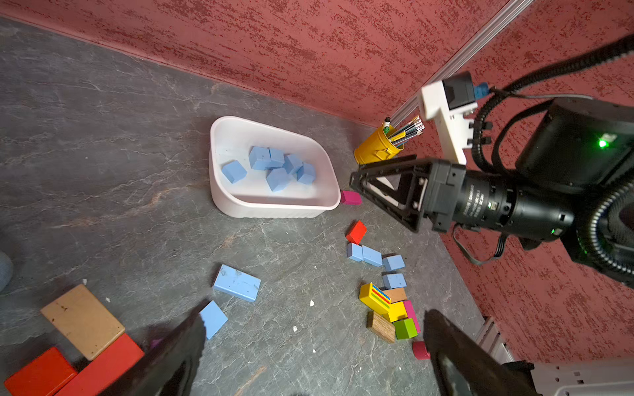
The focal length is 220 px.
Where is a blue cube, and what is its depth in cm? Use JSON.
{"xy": [261, 154], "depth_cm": 42.2}
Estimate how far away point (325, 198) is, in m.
0.475
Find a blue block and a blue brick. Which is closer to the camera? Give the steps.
Blue block: at (241, 285), depth ≈ 31.1 cm
Blue brick: at (234, 171), depth ≈ 38.7 cm
Depths: 31.1 < 38.7
Answer: blue block
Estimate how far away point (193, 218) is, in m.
0.330
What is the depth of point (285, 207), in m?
0.353
